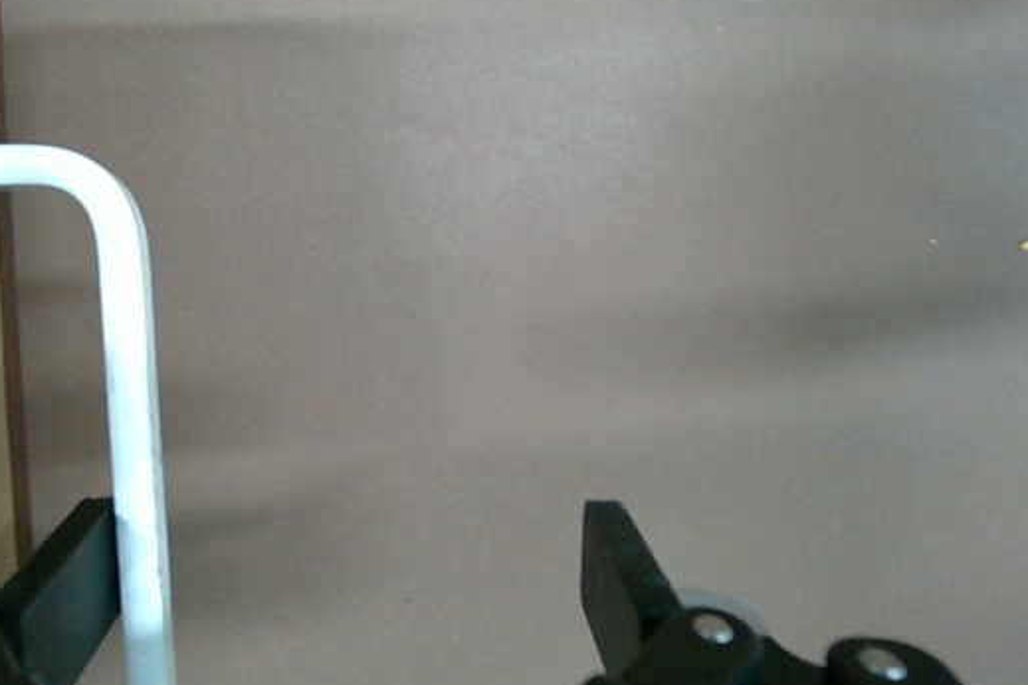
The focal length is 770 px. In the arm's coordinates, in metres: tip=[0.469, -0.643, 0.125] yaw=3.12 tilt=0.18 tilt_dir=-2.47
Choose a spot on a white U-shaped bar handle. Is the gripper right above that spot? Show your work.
White U-shaped bar handle: pixel (133, 414)
Going straight down, the gripper lands at: (332, 436)
Gap right in the image ≈ -0.041 m
Gap up in the image ≈ 0.035 m
Image right, in the arm's axes = (cos(yaw), sin(yaw)) = (cos(3.12), sin(3.12)) = (-1.000, 0.022)
Image up, in the arm's axes = (-sin(yaw), cos(yaw)) = (-0.022, -1.000)
Move = gap right × image right + gap up × image up = -0.041 × (-1.000, 0.022) + 0.035 × (-0.022, -1.000) = (0.040, -0.036) m
Target = tip + move = (0.469, -0.643) + (0.040, -0.036) = (0.509, -0.679) m
Distance to move = √(0.040² + (-0.036)²) = 0.054 m
Lined up (within 0.02 m)? 0.054 ≥ 0.02, so no
